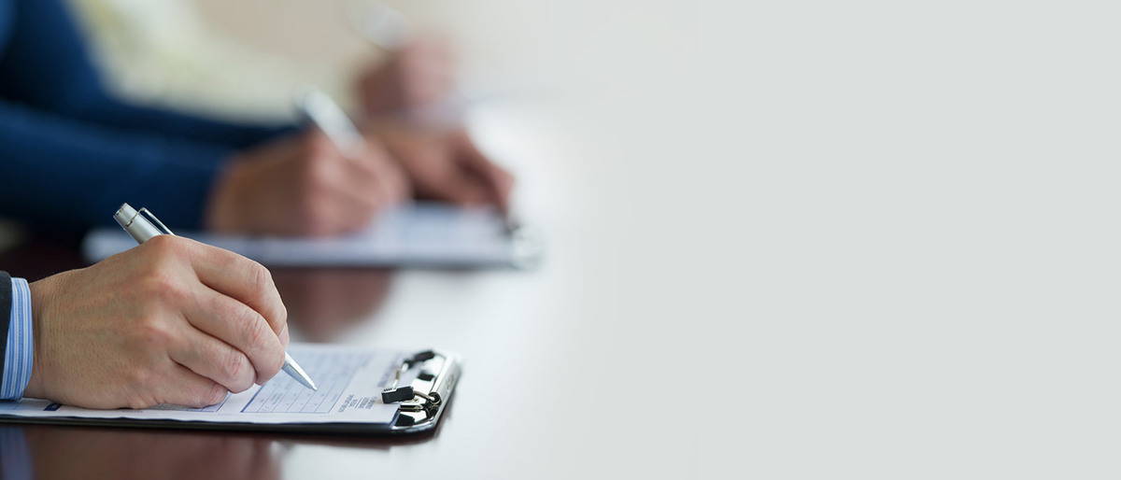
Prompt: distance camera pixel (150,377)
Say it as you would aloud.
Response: Four hundred sixty-five millimetres

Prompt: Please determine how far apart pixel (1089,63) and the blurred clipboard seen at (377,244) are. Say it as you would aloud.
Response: Four hundred ninety-one millimetres

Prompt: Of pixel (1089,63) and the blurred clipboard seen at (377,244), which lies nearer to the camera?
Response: Pixel (1089,63)

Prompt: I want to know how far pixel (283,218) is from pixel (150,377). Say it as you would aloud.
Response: Three hundred ninety-nine millimetres

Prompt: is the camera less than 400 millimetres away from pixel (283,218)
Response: Nope

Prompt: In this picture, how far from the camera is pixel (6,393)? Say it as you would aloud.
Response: Four hundred seventy-two millimetres

